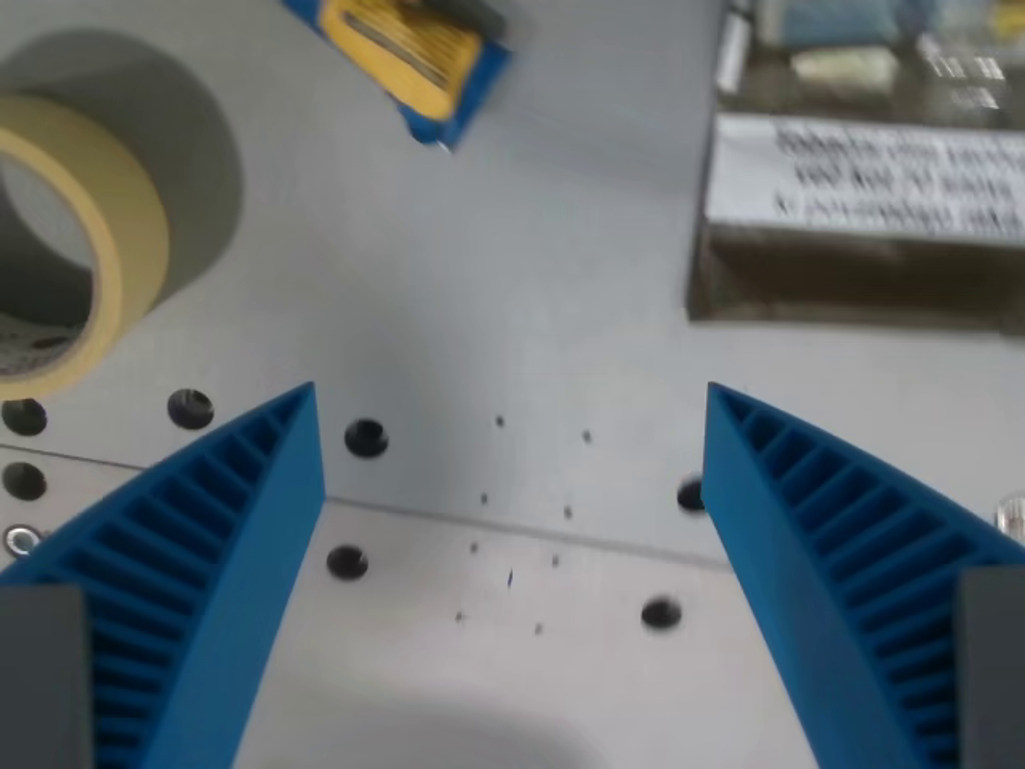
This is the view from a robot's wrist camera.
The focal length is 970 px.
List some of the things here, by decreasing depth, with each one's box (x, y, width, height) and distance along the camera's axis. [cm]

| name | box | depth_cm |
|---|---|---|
| beige masking tape roll | [0, 96, 170, 305] | 32.2 |
| blue and yellow packet | [283, 0, 228, 149] | 31.0 |

